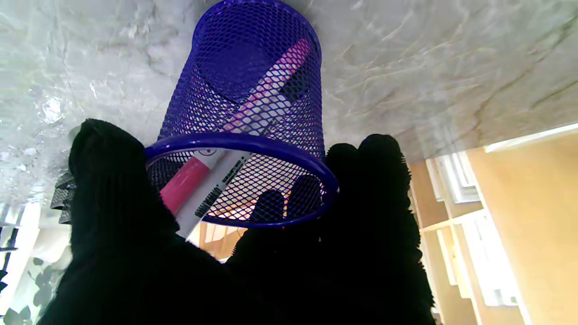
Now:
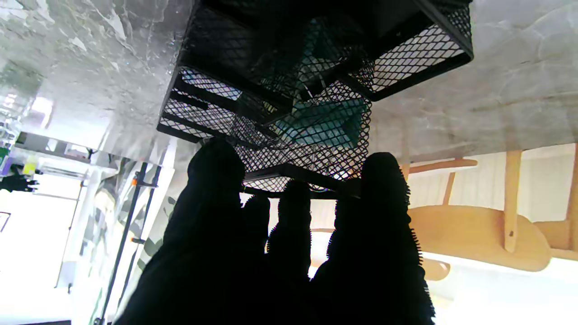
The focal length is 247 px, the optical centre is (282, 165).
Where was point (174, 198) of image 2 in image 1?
[41, 259]
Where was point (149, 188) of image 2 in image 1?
[4, 253]
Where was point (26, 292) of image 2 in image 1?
out of view
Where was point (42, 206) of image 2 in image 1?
out of view
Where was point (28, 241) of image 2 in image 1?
out of view
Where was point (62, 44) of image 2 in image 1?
out of view
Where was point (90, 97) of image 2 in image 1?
out of view
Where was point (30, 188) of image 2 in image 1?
out of view
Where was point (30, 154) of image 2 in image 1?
out of view
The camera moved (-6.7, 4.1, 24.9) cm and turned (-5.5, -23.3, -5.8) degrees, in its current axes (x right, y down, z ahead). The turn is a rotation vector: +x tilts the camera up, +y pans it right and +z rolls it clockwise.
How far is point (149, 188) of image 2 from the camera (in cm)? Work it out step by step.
Same point in image 1: (4, 253)
Lens distortion: too large to triangulate
Estimated depth: about 107.7 cm
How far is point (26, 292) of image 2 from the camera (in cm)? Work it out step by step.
Same point in image 1: out of view, so can't triangulate
Estimated depth: about 218.1 cm
